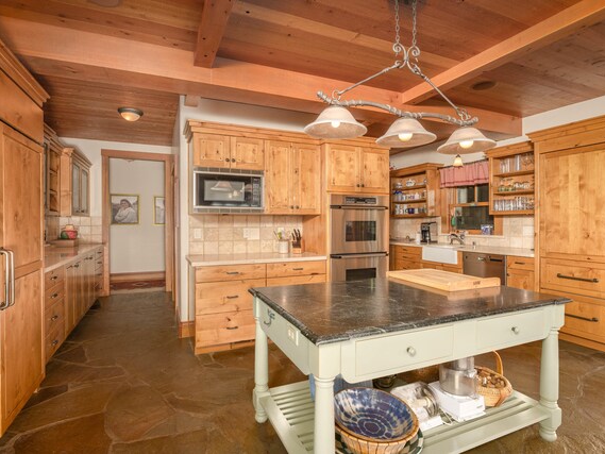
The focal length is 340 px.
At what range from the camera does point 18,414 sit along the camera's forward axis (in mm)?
2204

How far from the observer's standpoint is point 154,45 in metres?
2.52

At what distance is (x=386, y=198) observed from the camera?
13.6ft

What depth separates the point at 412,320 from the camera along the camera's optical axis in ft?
4.67

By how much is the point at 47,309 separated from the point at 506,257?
4565mm

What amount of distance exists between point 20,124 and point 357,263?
316 cm

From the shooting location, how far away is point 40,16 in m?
2.19

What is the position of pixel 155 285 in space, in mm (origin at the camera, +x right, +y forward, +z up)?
(-2795, 6557, -1114)

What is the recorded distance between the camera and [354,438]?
1.46 metres

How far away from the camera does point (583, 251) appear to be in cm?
326

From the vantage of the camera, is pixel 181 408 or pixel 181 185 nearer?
pixel 181 408

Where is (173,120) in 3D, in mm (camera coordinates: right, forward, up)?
(-1689, 4516, 1396)

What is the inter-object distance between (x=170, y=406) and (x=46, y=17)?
8.72 feet

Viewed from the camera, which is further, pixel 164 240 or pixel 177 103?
pixel 164 240

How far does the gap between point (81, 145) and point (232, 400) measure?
495 centimetres

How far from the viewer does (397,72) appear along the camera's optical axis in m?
3.01

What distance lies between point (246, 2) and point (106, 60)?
1.10m

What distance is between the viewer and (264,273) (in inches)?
135

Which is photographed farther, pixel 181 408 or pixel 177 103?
pixel 177 103

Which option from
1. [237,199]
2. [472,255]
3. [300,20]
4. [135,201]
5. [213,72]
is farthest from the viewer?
[135,201]

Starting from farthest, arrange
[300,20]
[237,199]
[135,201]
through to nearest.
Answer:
[135,201]
[237,199]
[300,20]

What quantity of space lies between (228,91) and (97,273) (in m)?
3.77

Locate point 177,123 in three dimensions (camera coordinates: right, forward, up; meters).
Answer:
(-1.53, 4.19, 1.26)
